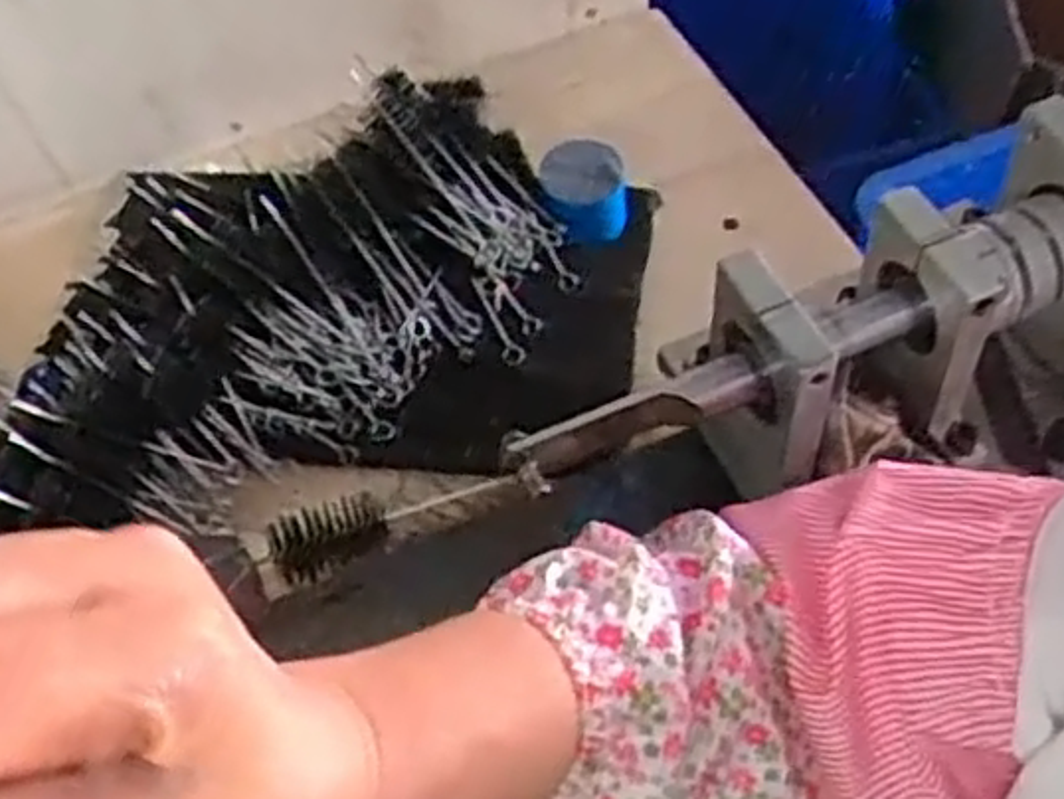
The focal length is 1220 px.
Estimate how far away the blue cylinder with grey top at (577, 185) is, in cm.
68.9
